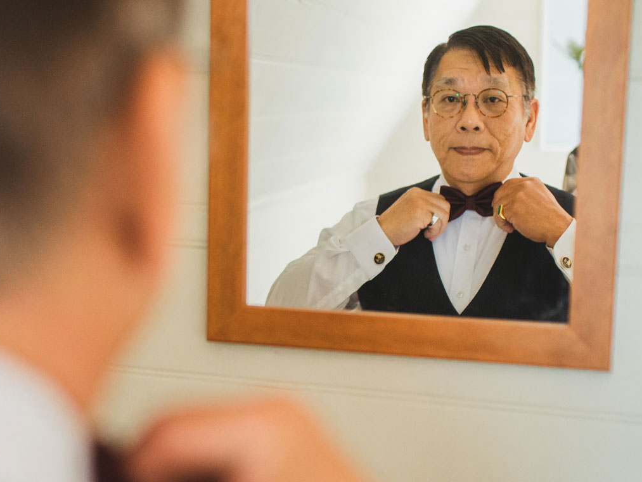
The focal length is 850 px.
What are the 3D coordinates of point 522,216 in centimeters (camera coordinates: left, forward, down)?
(-30, 132, -4)

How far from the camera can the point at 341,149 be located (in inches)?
53.5

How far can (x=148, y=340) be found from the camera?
1478 millimetres

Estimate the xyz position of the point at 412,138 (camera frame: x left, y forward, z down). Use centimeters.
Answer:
(-14, 134, -16)

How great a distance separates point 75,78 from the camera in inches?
12.7

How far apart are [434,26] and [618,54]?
0.26 m

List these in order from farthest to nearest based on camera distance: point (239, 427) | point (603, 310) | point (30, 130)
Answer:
point (603, 310) → point (239, 427) → point (30, 130)

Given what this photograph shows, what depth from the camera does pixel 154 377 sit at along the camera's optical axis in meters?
1.49

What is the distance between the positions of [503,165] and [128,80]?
40.8 inches

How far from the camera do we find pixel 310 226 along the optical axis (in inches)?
54.8

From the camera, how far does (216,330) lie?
1436 mm

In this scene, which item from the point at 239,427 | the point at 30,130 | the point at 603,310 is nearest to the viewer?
the point at 30,130

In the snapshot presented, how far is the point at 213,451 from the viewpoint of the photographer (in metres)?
0.41

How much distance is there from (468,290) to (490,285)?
0.03 m

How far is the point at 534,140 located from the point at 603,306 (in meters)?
0.27

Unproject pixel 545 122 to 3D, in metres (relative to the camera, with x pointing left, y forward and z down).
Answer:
(-0.32, 1.28, -0.17)

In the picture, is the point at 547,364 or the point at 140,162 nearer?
the point at 140,162

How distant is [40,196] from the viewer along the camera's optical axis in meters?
0.32

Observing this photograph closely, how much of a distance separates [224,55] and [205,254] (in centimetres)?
33

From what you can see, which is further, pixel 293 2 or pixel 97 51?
pixel 293 2

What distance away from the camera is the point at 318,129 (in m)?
1.38

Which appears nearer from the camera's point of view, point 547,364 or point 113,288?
point 113,288

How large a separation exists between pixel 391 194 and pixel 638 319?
0.41 m
